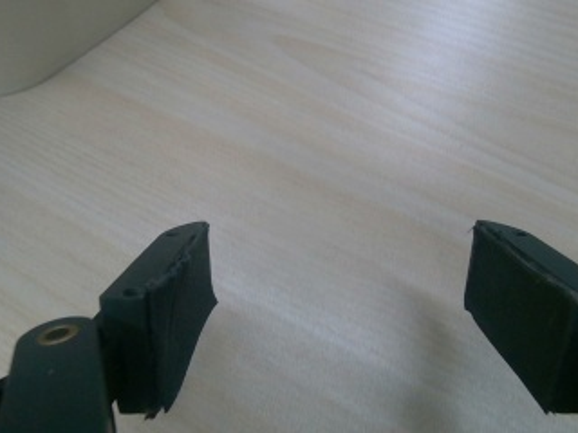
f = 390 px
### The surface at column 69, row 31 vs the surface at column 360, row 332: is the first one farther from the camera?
yes

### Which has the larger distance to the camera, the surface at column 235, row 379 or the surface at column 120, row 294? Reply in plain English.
Farther: the surface at column 235, row 379

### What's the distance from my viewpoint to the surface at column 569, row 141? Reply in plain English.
About 0.152 m.

